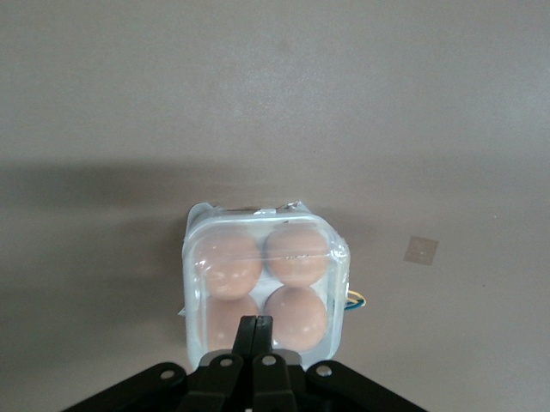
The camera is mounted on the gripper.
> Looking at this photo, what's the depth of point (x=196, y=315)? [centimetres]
Depth: 21.7 centimetres.
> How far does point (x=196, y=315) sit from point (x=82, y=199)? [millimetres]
Around 107 millimetres.
